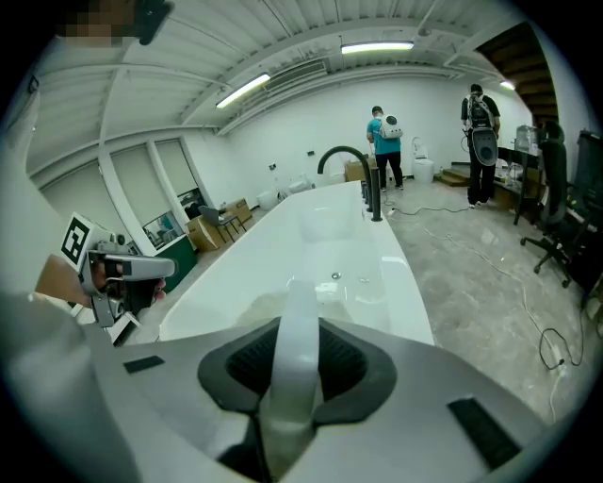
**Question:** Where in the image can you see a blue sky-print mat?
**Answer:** No blue sky-print mat in view.

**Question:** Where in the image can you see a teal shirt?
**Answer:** (382, 140)

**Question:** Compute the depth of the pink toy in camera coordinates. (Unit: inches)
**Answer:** Can't see any pink toy.

